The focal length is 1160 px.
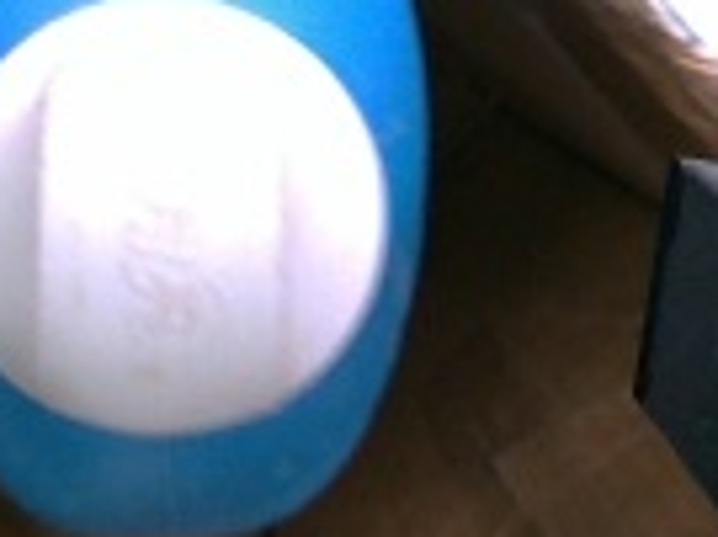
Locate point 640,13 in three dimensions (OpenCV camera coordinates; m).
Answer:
(0.026, -0.024, 0.112)

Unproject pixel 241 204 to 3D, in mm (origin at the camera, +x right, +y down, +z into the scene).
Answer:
(-9, -5, 85)

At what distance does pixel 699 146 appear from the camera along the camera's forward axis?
114 millimetres

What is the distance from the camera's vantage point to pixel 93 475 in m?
0.11

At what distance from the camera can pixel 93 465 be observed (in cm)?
10.8

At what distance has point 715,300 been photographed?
98 mm

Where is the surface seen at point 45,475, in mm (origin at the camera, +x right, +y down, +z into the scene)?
(-30, 20, 108)

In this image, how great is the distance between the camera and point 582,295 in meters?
0.19

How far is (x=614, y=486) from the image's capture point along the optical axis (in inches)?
6.07

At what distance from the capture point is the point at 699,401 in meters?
0.10

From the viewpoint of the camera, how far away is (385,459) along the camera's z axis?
199mm

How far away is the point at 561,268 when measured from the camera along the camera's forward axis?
0.20 meters
